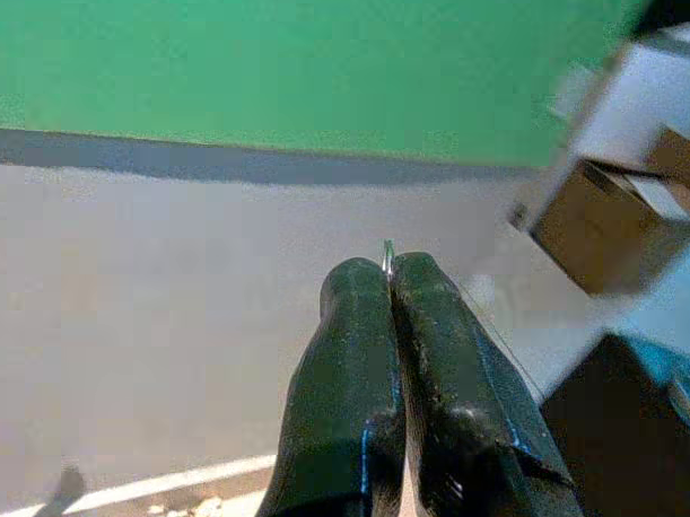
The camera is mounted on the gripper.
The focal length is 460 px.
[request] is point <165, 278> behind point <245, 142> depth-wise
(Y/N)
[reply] Y
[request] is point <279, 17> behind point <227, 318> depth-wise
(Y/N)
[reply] N
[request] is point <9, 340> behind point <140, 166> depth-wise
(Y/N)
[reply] Y
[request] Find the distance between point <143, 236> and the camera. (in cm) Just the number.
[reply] 37.1
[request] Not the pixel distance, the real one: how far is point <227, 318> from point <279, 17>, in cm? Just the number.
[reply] 29.4
